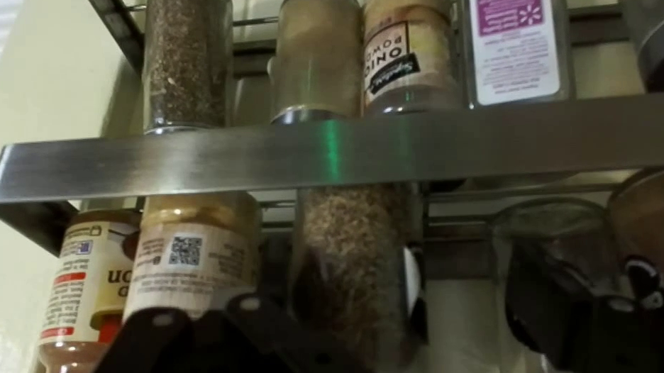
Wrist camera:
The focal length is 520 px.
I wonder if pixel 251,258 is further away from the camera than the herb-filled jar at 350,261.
Yes.
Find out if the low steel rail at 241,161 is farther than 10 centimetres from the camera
Yes.
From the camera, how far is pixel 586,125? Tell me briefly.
The z-distance from the camera to pixel 586,125 is 15.6 centimetres.
